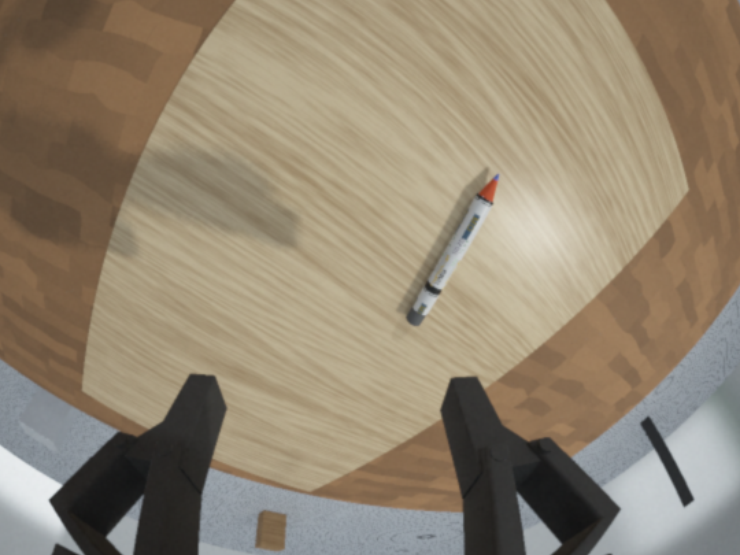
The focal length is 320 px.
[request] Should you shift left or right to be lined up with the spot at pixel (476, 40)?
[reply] Right, I think.
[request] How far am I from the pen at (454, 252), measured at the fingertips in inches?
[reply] roughly 3.4 in
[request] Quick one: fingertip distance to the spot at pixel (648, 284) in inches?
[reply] 9.7 in from the fingertips.
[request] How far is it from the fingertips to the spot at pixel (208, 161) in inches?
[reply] 4.3 in from the fingertips.
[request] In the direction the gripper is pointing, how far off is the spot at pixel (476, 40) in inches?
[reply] 2.7 in ahead.
